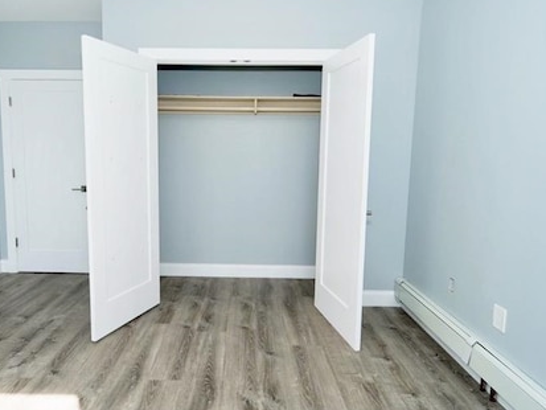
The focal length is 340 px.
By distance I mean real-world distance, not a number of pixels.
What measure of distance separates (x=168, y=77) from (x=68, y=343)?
2.50 m

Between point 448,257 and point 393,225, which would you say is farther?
point 393,225

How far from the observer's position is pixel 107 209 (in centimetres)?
229

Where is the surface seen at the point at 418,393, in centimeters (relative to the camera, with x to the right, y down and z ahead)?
(80, 105, 207)

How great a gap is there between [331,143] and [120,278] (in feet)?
6.34

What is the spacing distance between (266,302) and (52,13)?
11.2ft

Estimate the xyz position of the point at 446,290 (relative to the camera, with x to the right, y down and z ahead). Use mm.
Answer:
(1175, 580, 2536)

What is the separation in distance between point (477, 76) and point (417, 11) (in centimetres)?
101

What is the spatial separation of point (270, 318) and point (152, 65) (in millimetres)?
2271

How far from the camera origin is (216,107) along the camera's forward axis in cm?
315

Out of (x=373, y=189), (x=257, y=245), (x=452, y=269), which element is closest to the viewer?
(x=452, y=269)

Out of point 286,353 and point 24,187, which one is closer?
point 286,353

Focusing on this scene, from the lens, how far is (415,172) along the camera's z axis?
2.90 meters

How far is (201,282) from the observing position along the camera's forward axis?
3413 millimetres

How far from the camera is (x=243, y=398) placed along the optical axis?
190 centimetres

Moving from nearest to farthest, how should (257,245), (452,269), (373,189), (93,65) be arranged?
(93,65) < (452,269) < (373,189) < (257,245)

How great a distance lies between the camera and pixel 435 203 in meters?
2.64

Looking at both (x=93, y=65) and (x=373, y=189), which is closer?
(x=93, y=65)

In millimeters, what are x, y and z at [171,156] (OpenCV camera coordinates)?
(-1061, -500, 3333)

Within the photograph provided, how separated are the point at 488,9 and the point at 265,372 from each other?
253 centimetres

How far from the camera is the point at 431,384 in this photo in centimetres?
217

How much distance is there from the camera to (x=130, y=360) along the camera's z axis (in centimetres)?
215

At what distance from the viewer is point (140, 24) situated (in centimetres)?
261
